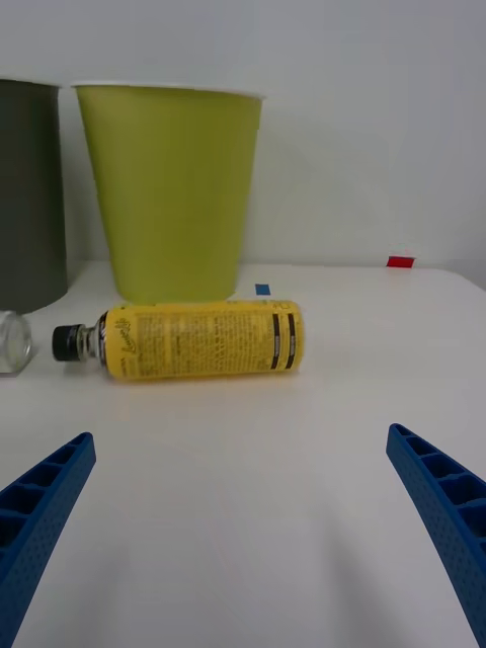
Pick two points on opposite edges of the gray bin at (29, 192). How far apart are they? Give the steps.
True size: about 22.5 cm
Edge pixels: (34, 83), (34, 310)
Size in pixels = 310 - 83 = 227 px
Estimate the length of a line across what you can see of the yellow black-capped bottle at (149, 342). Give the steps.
True size: about 20.4 cm
Edge pixels: (51, 347), (302, 336)
Size in pixels = sqrt((302 - 51)^2 + (347 - 336)^2) = 251 px
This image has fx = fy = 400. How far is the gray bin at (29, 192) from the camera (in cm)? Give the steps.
Distance = focal length * true size / size in pixels = 400 * 22.5 / 227 = 39.6 cm
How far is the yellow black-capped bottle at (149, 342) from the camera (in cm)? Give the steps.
Distance = focal length * true size / size in pixels = 400 * 20.4 / 251 = 32.5 cm
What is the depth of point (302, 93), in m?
0.503
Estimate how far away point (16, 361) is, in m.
0.336
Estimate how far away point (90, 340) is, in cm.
32.2
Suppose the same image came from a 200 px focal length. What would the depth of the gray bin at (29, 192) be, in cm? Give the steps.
Distance = focal length * true size / size in pixels = 200 * 22.5 / 227 = 19.8 cm
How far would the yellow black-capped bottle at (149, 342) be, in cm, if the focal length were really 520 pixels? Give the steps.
Distance = focal length * true size / size in pixels = 520 * 20.4 / 251 = 42.3 cm
